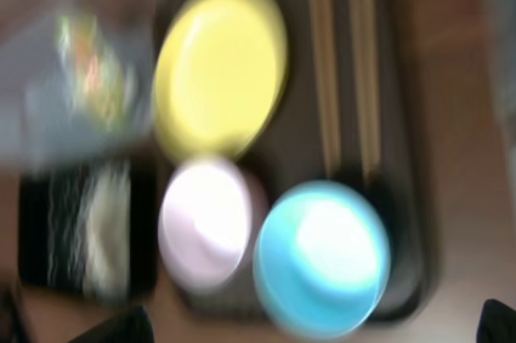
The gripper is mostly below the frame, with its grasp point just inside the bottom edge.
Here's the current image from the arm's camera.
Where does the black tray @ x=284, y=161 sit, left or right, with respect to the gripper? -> Easy: left.
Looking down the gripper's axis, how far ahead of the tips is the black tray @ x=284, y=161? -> Roughly 0.300 m ahead of the tips.
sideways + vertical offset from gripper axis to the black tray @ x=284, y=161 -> Move 0.024 m left and 0.065 m down.
